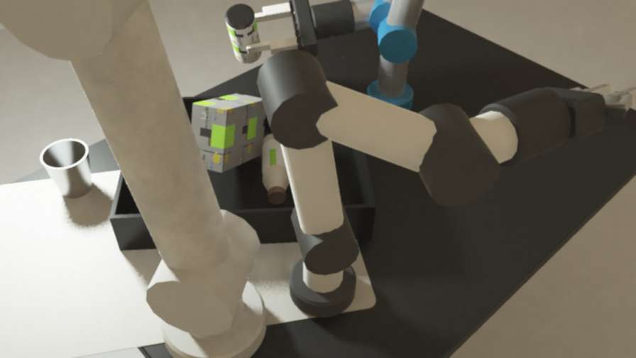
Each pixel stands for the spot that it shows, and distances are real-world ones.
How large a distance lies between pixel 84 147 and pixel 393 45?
1.864 feet

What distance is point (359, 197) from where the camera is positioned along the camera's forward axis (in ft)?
3.430

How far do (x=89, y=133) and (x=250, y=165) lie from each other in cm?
137.6

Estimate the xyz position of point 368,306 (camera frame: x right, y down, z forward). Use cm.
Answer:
(7.3, 18.6, 88.8)

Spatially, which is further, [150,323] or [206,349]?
[150,323]

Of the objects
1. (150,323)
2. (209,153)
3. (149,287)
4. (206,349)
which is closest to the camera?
(149,287)

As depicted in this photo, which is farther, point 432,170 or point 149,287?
point 149,287

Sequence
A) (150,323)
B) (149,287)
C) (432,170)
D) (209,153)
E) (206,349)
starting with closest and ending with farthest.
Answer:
(432,170) → (149,287) → (206,349) → (150,323) → (209,153)

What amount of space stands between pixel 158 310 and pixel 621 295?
59.05 inches

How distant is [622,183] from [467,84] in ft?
1.223

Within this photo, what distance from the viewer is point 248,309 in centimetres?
84.0

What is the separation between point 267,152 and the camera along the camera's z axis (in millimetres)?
1062

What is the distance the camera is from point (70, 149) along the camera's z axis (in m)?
1.036

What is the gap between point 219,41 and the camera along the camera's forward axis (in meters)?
2.740

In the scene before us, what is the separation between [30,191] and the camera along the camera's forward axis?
1.046 metres

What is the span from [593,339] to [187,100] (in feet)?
4.179

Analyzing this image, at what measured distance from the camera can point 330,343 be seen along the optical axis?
0.844 meters

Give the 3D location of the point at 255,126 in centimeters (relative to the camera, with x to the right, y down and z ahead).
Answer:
(-10.8, -9.1, 105.9)

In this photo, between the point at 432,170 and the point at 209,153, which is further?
the point at 209,153

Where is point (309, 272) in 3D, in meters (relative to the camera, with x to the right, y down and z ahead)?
(-0.012, 0.129, 0.843)

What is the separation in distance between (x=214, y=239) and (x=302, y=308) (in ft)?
0.754

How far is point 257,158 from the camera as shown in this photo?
1.112 m

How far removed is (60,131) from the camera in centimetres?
226.8
